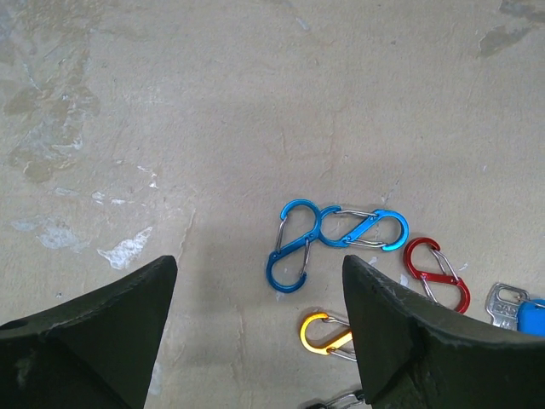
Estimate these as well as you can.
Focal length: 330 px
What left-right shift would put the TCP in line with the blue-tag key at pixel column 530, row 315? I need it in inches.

Right 6.1 inches.

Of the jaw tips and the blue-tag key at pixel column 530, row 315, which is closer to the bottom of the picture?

The blue-tag key at pixel column 530, row 315.

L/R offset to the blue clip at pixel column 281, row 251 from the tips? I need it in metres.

Right 0.011 metres.

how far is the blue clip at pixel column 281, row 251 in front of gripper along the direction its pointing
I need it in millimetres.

22 millimetres.

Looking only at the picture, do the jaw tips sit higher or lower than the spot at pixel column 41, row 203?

Lower.

